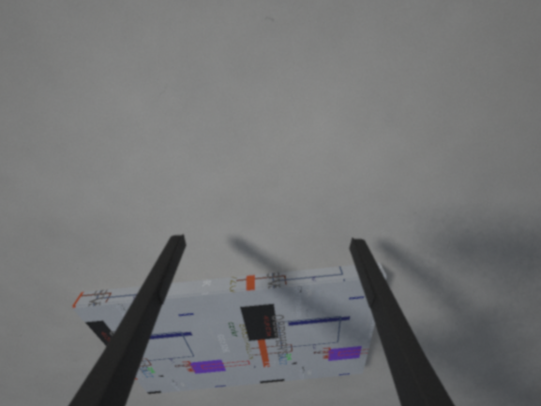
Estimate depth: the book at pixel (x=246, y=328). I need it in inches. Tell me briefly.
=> Estimated at 7.0in.
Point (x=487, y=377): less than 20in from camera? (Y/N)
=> Y
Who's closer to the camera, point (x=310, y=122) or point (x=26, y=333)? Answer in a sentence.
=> I'd say point (x=310, y=122).
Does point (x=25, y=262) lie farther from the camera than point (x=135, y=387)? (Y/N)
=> N
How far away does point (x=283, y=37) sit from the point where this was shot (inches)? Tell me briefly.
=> 3.6in.
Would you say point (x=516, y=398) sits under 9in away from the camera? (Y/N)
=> N
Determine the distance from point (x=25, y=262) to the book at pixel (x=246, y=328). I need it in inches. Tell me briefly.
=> Around 5.5in.
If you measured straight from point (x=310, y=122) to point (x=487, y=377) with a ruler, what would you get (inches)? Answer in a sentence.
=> I get 13.7in.
